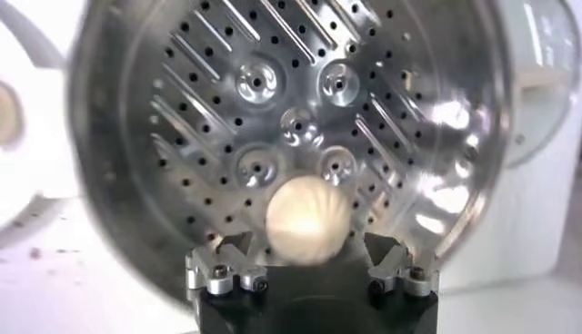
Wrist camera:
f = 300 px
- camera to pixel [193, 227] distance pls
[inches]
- 10.6 inches or so.
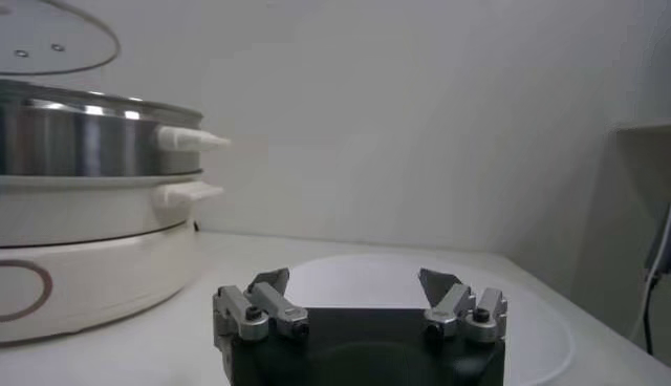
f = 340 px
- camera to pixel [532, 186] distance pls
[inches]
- 28.3 inches or so.
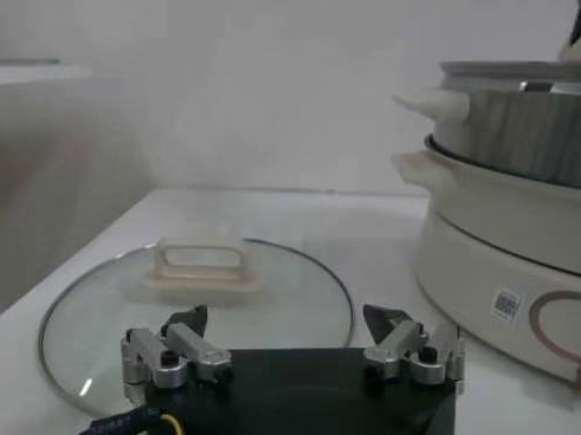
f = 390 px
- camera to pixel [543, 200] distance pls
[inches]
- 10.6 inches or so.
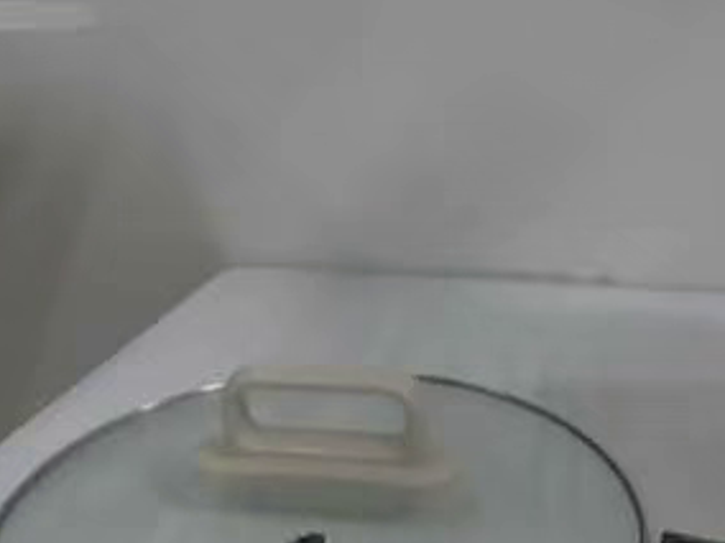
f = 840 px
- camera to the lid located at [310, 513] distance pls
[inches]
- 14.6 inches or so.
